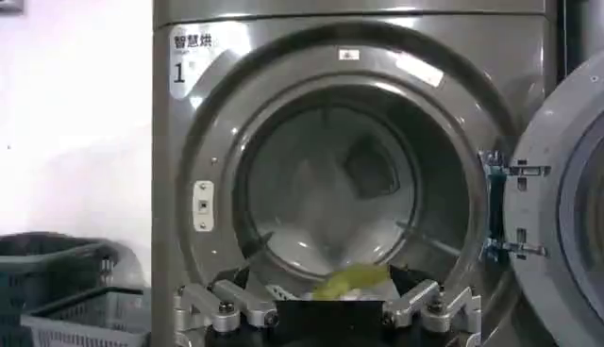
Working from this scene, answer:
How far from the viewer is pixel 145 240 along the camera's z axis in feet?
0.248

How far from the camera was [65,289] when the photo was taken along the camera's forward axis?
6.3cm

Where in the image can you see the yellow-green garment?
[353,277]

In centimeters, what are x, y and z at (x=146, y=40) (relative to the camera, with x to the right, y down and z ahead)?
(-3.9, -3.5, 7.8)

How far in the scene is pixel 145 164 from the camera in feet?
0.251

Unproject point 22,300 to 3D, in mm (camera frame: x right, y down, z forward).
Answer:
(-51, 22, 57)

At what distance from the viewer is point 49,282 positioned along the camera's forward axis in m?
0.060

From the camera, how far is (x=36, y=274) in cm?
5.8

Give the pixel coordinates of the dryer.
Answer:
[190,141]

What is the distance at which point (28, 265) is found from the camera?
56 mm

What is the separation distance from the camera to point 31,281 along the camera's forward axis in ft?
0.188

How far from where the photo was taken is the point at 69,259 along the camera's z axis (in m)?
0.063
